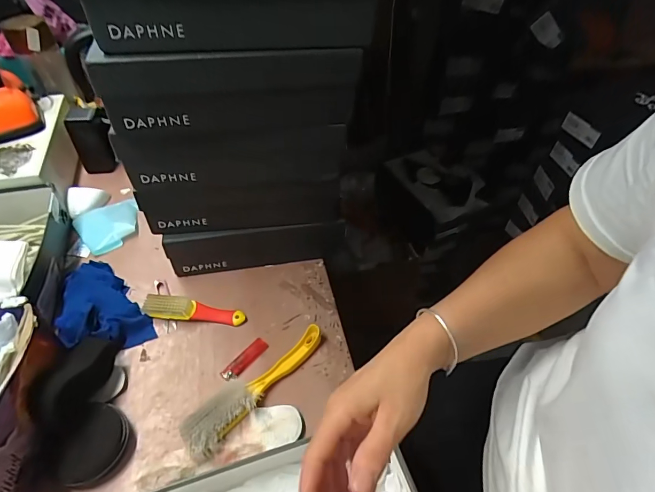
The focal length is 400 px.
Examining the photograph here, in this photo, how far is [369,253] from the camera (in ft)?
3.646

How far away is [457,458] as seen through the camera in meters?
0.452

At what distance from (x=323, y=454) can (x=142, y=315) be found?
44.4 cm

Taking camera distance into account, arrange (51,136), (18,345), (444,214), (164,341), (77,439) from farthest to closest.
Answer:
(444,214) > (51,136) > (164,341) > (77,439) > (18,345)

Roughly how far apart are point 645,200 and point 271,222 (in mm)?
485

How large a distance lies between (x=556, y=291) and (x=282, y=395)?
374 mm

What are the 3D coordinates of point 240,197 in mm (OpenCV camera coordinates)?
(-128, -72, 591)

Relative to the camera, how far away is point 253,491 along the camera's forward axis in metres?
0.450

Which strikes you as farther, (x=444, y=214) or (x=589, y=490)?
(x=444, y=214)

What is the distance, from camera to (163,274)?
0.681 meters

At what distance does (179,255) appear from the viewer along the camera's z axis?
25.80 inches

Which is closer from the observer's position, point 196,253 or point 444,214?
point 196,253

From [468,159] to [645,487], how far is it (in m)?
1.242

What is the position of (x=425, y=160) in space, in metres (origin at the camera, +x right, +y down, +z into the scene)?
(0.286, -0.251, 1.172)

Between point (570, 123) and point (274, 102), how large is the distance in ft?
2.622

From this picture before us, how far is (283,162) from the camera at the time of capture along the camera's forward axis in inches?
21.23

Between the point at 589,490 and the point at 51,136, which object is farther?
the point at 51,136

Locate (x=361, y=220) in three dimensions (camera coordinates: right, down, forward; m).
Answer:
(0.098, -0.072, 1.141)

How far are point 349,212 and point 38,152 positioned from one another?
2.362 ft

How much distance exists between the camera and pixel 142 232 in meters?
0.741

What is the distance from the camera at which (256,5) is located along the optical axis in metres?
0.391

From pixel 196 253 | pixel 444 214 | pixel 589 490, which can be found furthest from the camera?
pixel 444 214

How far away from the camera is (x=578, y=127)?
0.944m
